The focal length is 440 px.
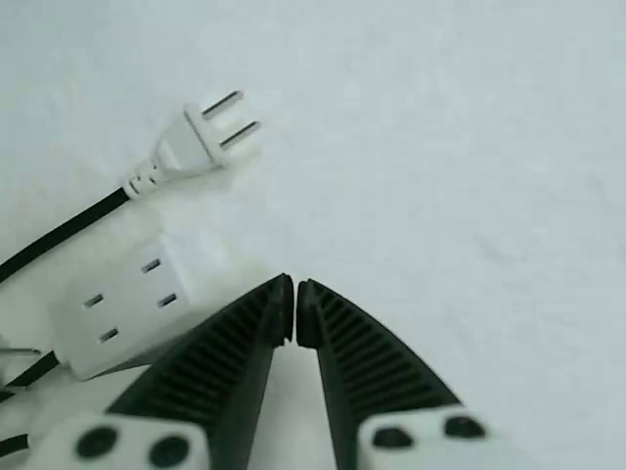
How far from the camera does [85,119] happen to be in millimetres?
169

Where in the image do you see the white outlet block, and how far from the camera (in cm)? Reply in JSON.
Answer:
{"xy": [123, 303], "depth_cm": 14.0}

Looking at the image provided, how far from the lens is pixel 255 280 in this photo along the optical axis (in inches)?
6.22

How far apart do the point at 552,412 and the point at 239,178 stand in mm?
131

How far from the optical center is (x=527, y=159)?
0.154 m

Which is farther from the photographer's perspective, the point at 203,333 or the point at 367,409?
the point at 203,333

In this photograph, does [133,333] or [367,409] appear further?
[133,333]

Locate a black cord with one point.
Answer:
(58, 236)

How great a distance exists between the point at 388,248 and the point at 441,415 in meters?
0.080

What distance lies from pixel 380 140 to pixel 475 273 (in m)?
0.057

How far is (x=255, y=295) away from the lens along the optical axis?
0.124 metres

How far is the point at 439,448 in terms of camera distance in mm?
73

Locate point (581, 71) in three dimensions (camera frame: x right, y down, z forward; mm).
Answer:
(96, -55, 156)

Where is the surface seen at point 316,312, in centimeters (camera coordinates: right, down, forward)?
(0.2, 2.2, 11.8)

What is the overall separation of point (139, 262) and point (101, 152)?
0.177ft

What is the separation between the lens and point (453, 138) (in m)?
0.157

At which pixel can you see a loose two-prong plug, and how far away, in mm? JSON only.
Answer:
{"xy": [201, 137], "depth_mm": 152}

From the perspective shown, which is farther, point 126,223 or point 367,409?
point 126,223

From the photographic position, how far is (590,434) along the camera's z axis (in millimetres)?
143

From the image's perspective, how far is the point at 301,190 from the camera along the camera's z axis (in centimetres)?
16.0
